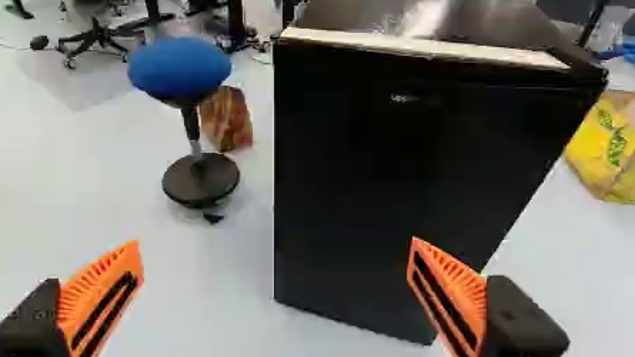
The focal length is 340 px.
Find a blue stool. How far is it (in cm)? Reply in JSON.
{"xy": [177, 70], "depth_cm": 95.8}
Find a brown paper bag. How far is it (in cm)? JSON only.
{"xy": [224, 117], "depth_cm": 150.9}
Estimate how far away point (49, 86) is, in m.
2.250
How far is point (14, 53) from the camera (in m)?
2.750
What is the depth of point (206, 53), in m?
1.001
